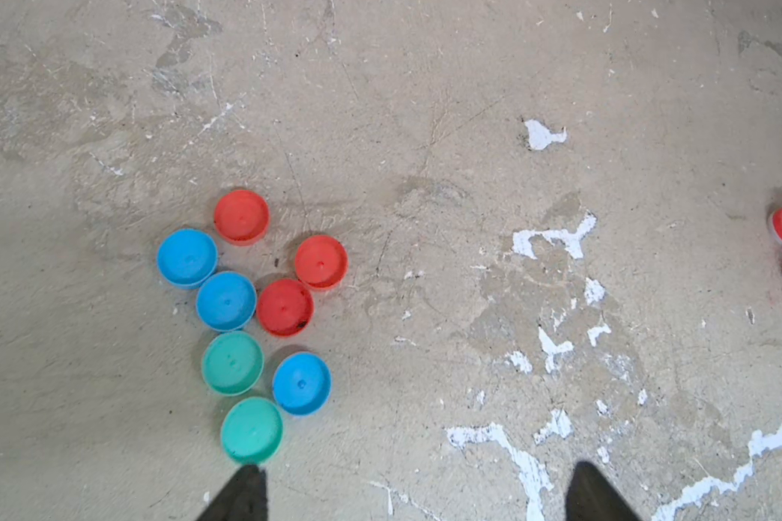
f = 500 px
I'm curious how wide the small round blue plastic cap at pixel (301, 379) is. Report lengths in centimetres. 2.6
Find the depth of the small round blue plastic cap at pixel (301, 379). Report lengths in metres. 0.232
